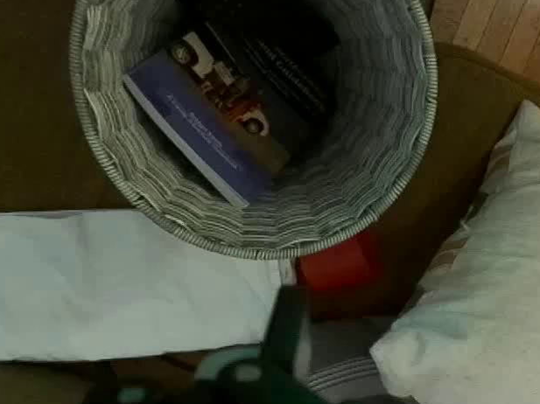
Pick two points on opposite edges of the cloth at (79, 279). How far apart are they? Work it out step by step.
Real span ≈ 18.3 cm
Endpoints: (79, 359), (80, 212)
Apparent span = √((80 − 79)² + (359 − 212)²) = 147 px
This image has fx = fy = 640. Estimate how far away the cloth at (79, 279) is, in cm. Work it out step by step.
Depth = focal length × real span ÷ apparent span = 640 × 18.3 ÷ 147 = 79.7 cm
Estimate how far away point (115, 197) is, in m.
0.77
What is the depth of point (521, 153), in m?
0.76
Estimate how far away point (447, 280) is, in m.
0.61
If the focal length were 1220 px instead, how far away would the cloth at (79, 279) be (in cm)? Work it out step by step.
Depth = focal length × real span ÷ apparent span = 1220 × 18.3 ÷ 147 = 151.9 cm
